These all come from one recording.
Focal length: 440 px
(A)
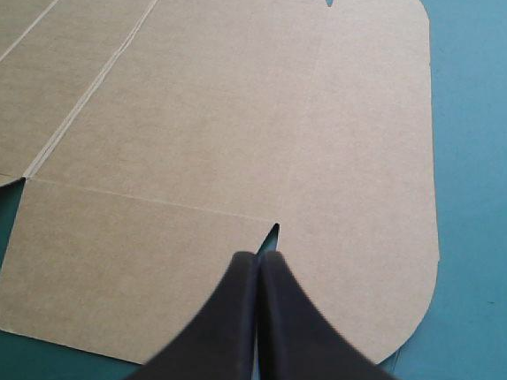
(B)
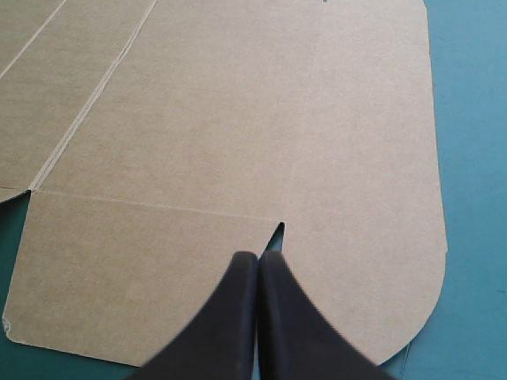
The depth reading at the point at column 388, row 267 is 26.6 cm.
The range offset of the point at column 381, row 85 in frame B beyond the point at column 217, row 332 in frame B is 28.3 cm.
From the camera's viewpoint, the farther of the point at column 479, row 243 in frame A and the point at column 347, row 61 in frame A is the point at column 347, row 61 in frame A.
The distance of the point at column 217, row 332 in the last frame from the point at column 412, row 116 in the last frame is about 30.3 cm.
